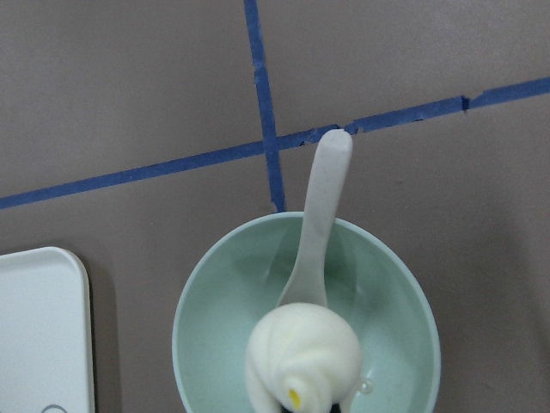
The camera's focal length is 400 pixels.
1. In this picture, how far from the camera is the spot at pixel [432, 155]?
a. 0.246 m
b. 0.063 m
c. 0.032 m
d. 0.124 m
a.
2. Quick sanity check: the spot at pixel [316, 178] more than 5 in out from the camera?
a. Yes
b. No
a.
